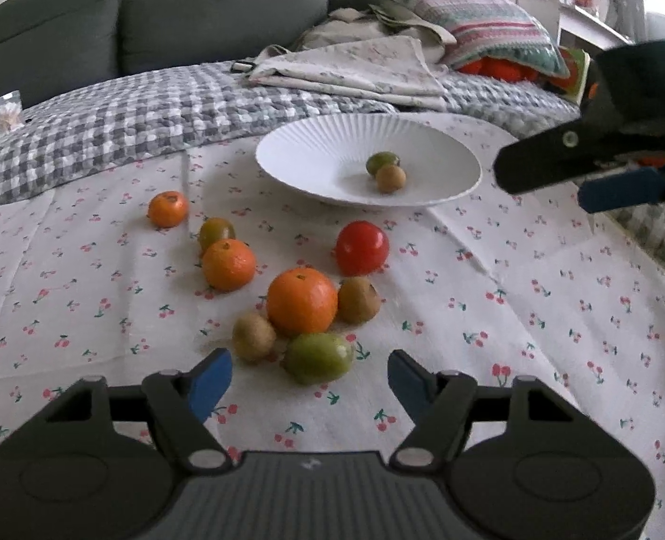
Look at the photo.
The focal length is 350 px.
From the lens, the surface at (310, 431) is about 163 mm away.
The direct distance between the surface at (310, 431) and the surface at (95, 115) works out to 501 mm.
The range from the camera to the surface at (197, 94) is 446 mm.
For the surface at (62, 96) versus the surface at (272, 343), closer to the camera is the surface at (272, 343).
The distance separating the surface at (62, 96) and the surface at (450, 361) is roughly 980 mm.
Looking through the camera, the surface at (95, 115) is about 388 mm away.
